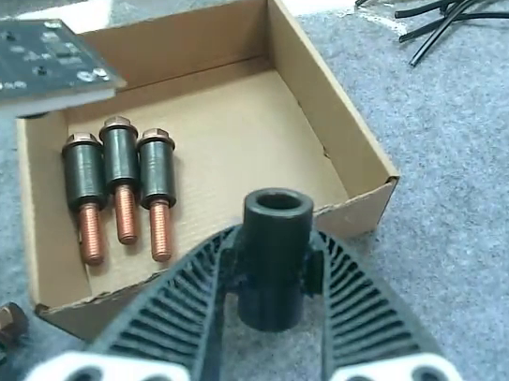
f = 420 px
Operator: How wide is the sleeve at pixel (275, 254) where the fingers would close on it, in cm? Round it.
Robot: Probably around 2 cm.
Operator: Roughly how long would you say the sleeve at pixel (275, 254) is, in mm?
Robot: 40 mm, roughly.
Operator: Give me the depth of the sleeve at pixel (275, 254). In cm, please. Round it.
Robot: The camera is 11 cm from the sleeve at pixel (275, 254).
